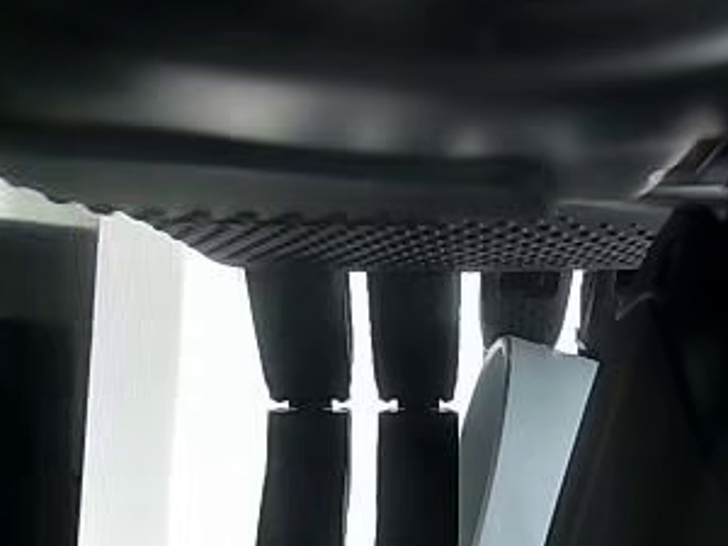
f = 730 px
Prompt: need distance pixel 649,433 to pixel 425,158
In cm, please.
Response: I'd say 3.4 cm.

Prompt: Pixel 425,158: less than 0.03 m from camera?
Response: No.

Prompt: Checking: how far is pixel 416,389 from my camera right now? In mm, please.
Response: I'd estimate 138 mm.

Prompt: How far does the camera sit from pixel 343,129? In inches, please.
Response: 2.5 in.

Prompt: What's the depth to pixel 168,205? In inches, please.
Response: 3.0 in or so.

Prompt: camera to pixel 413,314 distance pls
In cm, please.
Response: Estimated at 13.0 cm.

